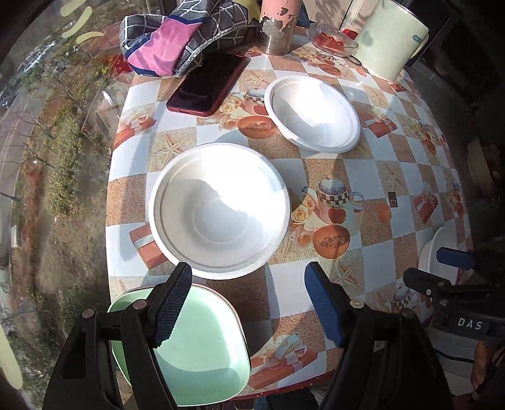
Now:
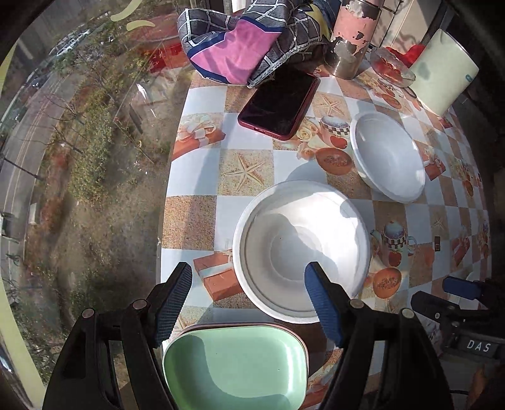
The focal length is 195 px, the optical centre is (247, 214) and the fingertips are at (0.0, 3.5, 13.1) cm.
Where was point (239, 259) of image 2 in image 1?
[154, 222]
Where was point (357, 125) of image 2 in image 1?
[274, 89]
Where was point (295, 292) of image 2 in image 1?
[221, 252]
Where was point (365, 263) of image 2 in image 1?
[286, 215]
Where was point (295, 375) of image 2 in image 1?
[236, 344]
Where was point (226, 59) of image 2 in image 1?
[153, 55]
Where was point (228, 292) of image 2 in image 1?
[160, 259]
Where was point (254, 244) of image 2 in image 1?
[172, 209]
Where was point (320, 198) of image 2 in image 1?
[234, 158]
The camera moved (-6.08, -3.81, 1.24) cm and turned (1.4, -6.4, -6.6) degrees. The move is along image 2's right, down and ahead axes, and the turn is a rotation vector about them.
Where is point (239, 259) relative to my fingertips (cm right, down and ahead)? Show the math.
In image 1: (154, 222)
Lens distortion: too large to triangulate
Depth ≈ 16.0 cm
Right of the camera = (x - centre x) × depth / focal length = (239 - 247) × 16.0 / 195 = -0.7 cm
Down from the camera = (y - centre y) × depth / focal length = (259 - 214) × 16.0 / 195 = 3.7 cm
Offset = (right, down, depth) - fingertips = (-0.7, 3.7, 16.0) - (0.0, 3.5, 13.1) = (-0.7, 0.2, 2.9) cm
Is that point where the fingertips would close? no
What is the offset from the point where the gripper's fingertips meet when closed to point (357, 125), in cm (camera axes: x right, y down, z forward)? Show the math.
In image 1: (274, 89)
Lens distortion: too large to triangulate
Depth ≈ 19.7 cm
Right of the camera ≈ 13.7 cm
Down from the camera ≈ -11.2 cm
Offset = (right, down, depth) - fingertips = (13.7, -11.2, 19.7) - (0.0, 3.5, 13.1) = (13.7, -14.7, 6.6) cm
Is that point where the fingertips would close? no
